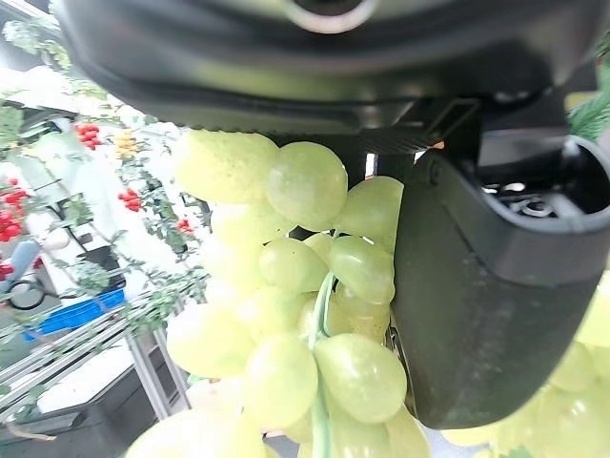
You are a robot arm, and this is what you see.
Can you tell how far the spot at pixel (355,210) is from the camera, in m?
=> about 0.084 m
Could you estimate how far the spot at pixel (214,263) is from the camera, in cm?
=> about 9.8 cm
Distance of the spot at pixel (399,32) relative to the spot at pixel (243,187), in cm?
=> about 5.0 cm
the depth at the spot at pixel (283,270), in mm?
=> about 89 mm
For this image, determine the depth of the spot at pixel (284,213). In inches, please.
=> about 3.1 in
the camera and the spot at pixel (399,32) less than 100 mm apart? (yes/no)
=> yes
